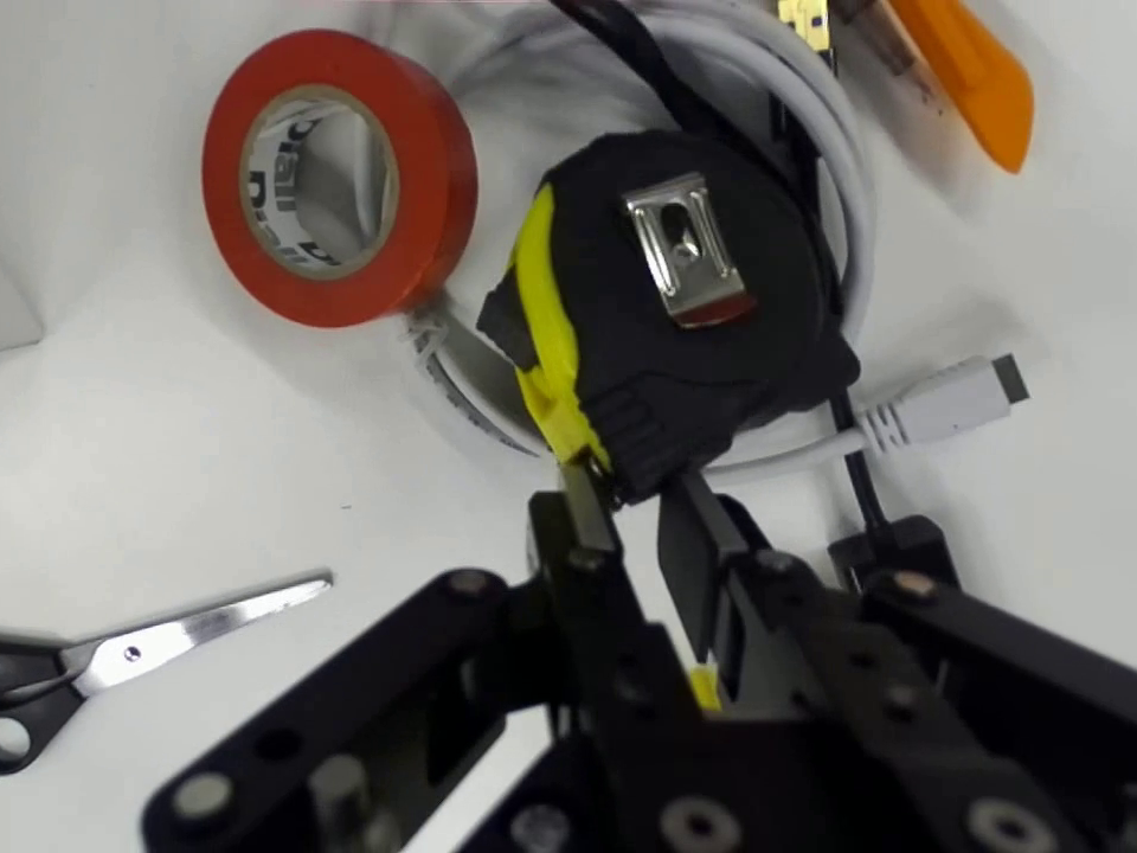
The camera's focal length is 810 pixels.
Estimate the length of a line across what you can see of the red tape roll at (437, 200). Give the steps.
Physical span ≈ 6.7 cm
Edge pixels: (201, 178), (476, 178)
Span in the image = 476 − 201 = 275 px
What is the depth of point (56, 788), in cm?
28.0
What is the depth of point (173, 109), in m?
0.21
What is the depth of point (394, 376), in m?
0.23
